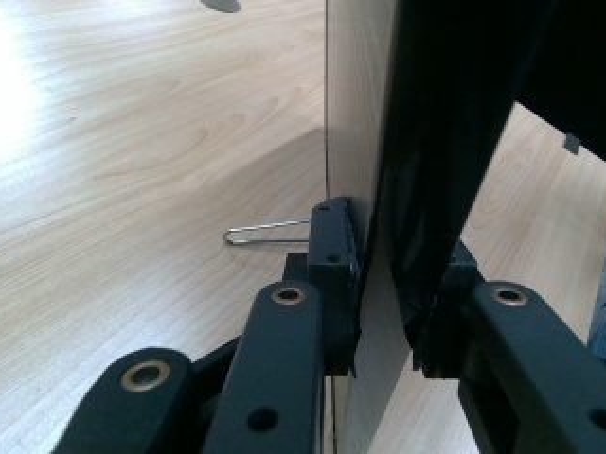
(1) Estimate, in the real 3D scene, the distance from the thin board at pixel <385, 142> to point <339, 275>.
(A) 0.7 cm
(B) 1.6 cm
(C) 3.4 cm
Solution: C
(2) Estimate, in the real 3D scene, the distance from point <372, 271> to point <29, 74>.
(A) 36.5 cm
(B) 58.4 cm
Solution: A
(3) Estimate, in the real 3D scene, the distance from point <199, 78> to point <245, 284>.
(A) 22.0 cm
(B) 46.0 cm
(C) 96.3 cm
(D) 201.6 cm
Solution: A
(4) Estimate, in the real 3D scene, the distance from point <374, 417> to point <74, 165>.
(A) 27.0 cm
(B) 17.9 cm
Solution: A
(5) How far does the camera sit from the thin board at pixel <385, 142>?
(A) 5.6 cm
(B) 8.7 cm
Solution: A
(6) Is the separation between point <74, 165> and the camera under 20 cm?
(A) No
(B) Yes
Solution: A
